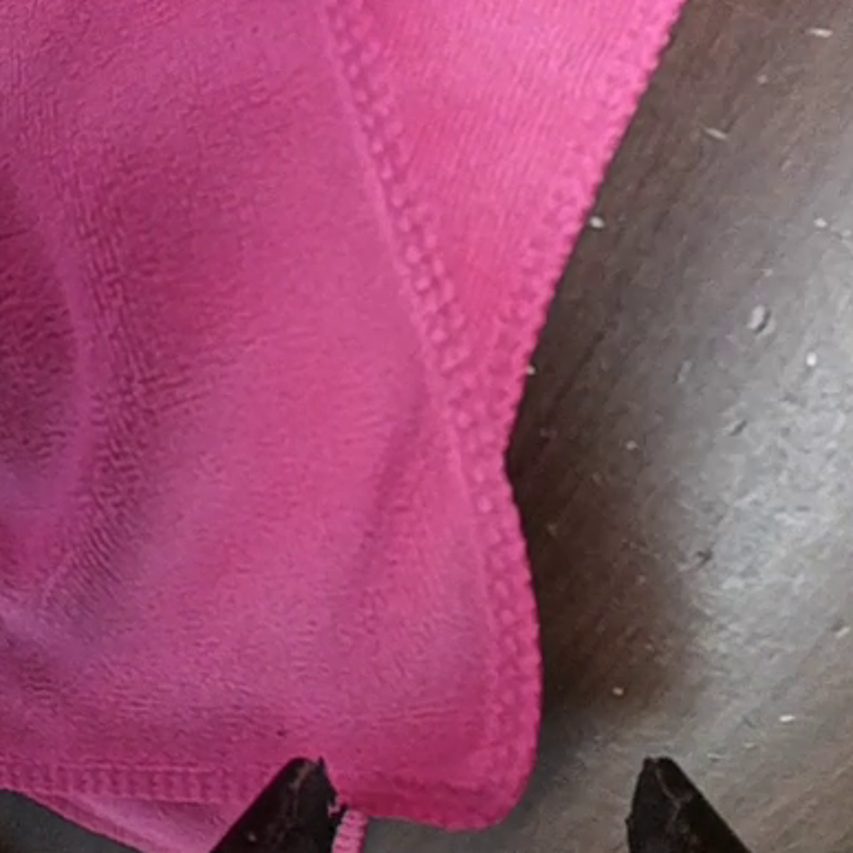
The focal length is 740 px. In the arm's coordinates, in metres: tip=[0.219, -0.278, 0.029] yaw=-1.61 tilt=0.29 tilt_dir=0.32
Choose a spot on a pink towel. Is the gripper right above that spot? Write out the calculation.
Pink towel: at (203, 162)
Spot straight below the gripper: (478, 796)
Error right in the image ≈ -0.039 m
Error up in the image ≈ 0.088 m
Image right, in the arm's axes = (cos(yaw), sin(yaw)) = (cos(-1.61), sin(-1.61)) = (-0.039, -0.999)
Image up, in the arm's axes = (-sin(yaw), cos(yaw)) = (0.999, -0.039)
Move = error right × image right + error up × image up = -0.039 × (-0.039, -0.999) + 0.088 × (0.999, -0.039) = (0.089, 0.036) m
New position = tip + move = (0.219, -0.278) + (0.089, 0.036) = (0.308, -0.242) m
Distance to move = √(0.089² + 0.036²) = 0.096 m
Lined up (within 0.02 m)? 0.096 ≥ 0.02, so no
